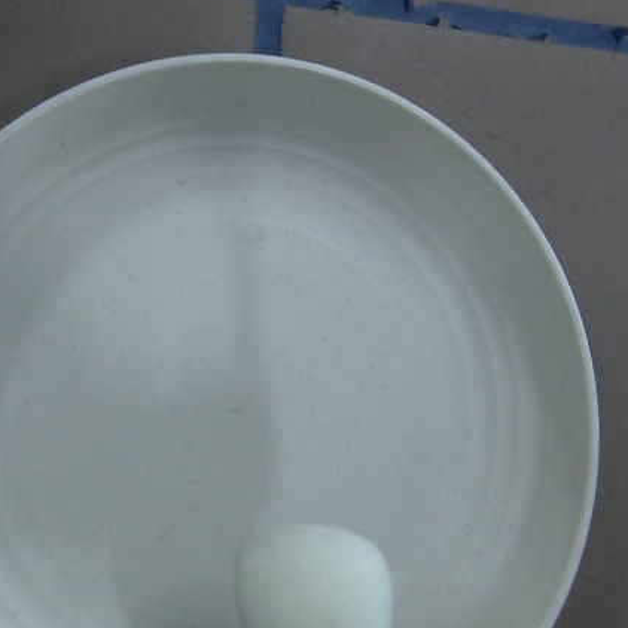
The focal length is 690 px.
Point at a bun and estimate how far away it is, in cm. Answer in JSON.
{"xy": [314, 581], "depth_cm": 17.8}
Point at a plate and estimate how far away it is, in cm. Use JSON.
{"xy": [82, 335], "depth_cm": 20.3}
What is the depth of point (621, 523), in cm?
22.3
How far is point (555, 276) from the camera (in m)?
0.206
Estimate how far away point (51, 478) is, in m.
0.196
